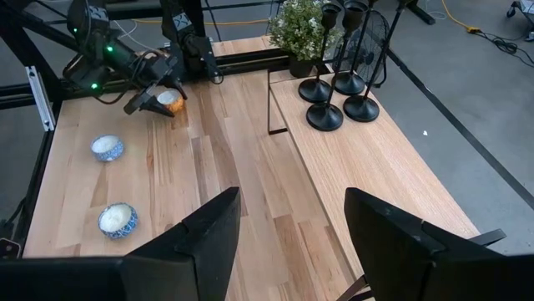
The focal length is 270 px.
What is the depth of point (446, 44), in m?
2.60
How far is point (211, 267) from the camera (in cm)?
6.8
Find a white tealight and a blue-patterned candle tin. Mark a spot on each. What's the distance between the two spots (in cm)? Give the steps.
White tealight: at (115, 216), depth ≈ 49.0 cm
Blue-patterned candle tin: at (121, 233), depth ≈ 48.1 cm
Offset in the image plane ≈ 3.2 cm
Depth offset = 49.0 − 48.1 = 0.9 cm
Straight-line distance = √(offset in the image plane² + depth offset²) = √(3.2² + 0.9²) = 3.3 cm
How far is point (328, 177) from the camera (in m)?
0.43
